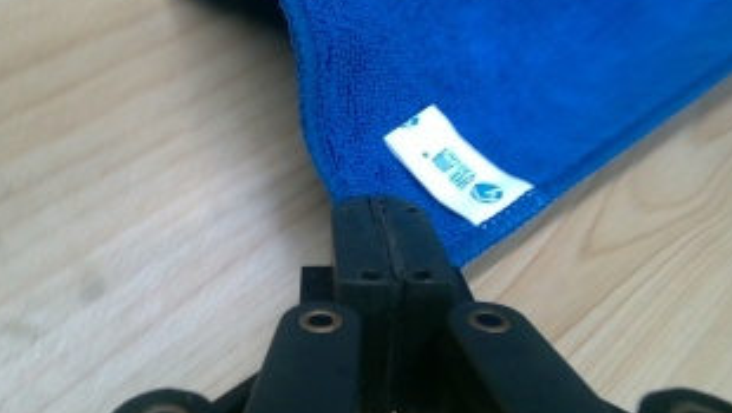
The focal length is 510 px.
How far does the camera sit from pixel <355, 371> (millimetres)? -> 61 mm
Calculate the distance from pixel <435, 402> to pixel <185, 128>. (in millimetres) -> 94 mm
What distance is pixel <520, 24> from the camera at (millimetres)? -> 175 mm
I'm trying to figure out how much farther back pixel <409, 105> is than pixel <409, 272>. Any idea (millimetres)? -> 54 mm
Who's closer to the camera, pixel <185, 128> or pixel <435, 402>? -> pixel <435, 402>
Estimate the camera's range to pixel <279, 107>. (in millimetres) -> 143 mm
